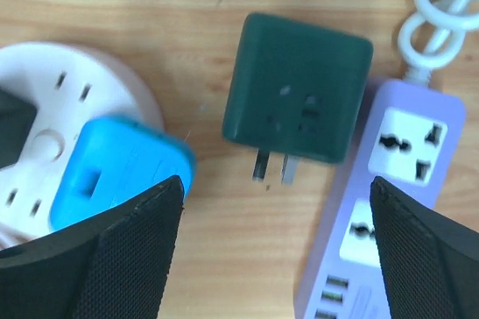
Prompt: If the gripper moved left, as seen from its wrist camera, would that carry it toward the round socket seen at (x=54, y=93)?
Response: yes

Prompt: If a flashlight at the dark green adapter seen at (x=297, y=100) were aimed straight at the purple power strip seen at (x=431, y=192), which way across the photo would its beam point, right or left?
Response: right

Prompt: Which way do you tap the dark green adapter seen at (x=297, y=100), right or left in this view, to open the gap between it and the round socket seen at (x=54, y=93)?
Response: right

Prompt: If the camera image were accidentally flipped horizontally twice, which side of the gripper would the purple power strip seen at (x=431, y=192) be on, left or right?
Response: right

